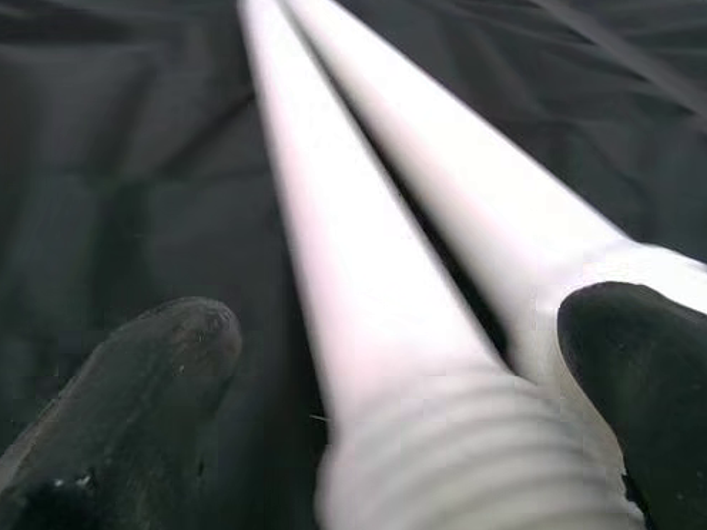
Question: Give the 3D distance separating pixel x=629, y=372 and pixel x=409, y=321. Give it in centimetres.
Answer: 4.8 cm

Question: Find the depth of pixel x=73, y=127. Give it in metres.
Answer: 0.240 m

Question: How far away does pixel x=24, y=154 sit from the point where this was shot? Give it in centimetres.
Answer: 22.2 cm

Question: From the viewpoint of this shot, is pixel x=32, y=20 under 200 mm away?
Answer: nope

